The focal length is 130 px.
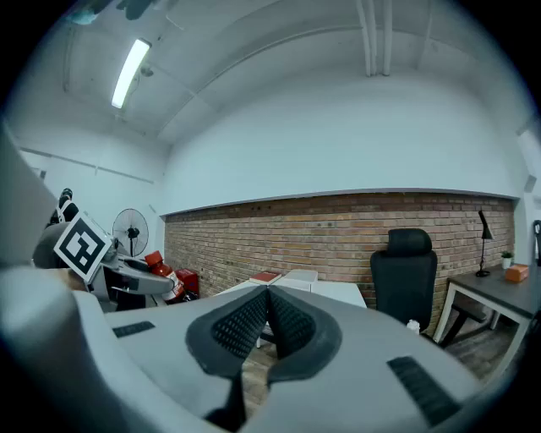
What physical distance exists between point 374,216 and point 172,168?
2974 mm

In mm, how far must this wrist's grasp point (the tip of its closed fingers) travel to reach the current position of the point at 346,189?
872

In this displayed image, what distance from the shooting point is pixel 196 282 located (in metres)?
1.444

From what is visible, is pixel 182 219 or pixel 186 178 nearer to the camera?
pixel 186 178

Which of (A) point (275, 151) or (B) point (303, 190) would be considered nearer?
(B) point (303, 190)

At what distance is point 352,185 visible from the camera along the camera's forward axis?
75.7cm

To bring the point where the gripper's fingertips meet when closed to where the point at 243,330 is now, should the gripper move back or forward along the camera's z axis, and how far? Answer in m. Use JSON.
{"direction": "back", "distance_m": 0.033}

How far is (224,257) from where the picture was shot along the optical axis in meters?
1.318

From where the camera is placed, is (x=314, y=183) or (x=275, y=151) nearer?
(x=314, y=183)

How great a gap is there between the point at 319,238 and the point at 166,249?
8.549 feet

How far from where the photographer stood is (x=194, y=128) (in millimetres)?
1796

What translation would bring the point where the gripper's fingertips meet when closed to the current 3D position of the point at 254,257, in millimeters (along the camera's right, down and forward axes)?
(-158, 320, 1059)

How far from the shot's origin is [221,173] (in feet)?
4.209

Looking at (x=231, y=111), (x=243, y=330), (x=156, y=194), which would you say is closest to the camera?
(x=243, y=330)

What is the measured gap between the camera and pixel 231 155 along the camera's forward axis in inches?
49.36

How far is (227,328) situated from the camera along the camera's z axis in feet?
0.203

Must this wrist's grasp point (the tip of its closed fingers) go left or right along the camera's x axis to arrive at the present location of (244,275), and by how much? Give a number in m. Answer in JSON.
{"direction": "left", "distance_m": 0.257}

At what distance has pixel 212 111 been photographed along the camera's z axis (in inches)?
63.49

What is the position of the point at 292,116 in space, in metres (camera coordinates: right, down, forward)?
(0.196, -0.933, 0.983)

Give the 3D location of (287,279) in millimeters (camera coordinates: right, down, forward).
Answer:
(103, 389, 757)

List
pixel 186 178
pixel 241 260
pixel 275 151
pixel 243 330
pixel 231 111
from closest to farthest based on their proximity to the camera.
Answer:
pixel 243 330
pixel 275 151
pixel 241 260
pixel 231 111
pixel 186 178

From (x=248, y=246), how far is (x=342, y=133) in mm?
1260

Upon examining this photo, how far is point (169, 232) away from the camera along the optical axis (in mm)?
1981

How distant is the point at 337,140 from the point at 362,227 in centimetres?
66.4

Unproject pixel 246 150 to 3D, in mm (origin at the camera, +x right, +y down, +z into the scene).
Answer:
(-250, -674, 1169)

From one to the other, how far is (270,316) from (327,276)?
956mm

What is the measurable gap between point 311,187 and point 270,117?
872 mm
